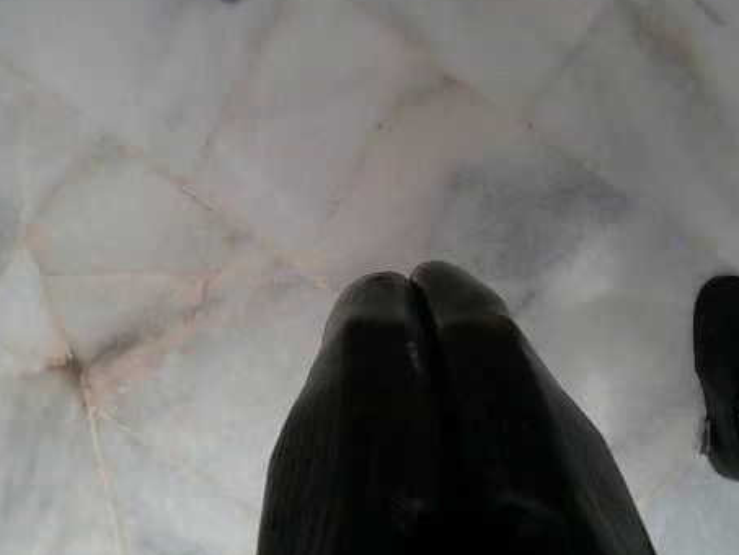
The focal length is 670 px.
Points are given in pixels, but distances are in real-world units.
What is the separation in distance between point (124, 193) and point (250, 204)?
133 millimetres

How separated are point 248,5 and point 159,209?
234mm

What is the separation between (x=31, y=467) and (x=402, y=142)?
506mm

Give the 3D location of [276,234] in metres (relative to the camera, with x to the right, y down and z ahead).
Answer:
(-0.095, -0.044, 0.682)

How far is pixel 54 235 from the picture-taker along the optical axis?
693 millimetres

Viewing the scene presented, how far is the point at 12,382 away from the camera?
2.272 ft

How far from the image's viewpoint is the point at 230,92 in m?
0.687

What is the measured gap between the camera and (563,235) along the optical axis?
67.1cm

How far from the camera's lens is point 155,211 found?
688 mm

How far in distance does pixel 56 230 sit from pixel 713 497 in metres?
0.714

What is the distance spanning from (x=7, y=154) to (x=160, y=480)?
14.92 inches

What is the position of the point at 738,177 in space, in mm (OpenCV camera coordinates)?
(367, -100, 668)

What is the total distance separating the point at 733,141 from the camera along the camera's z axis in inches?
26.30

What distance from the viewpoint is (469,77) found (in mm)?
677

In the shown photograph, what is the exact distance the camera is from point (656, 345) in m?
0.667

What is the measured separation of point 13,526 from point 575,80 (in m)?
0.732

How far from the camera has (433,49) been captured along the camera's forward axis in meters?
0.680

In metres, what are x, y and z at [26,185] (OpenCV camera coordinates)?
(-0.362, -0.097, 0.696)
